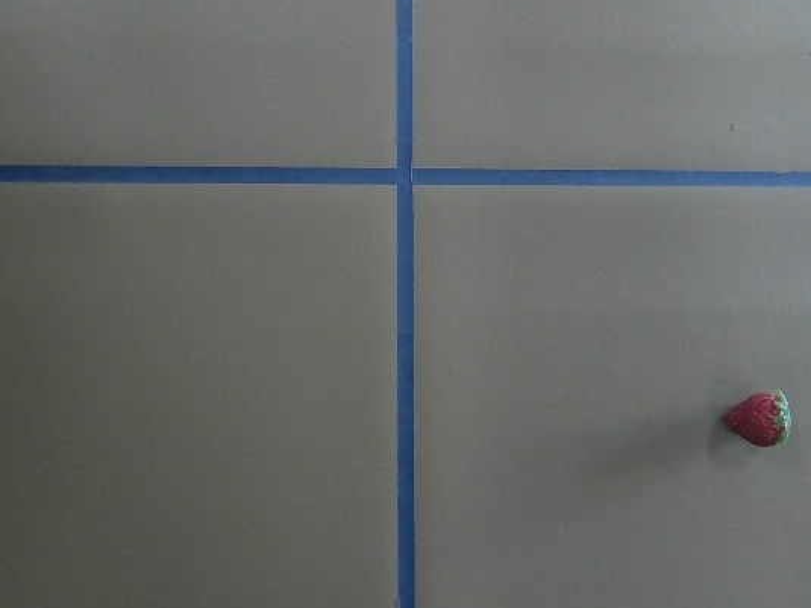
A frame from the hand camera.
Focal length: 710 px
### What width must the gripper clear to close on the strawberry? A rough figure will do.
Around 0.04 metres

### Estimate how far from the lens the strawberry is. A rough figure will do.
Around 0.41 metres

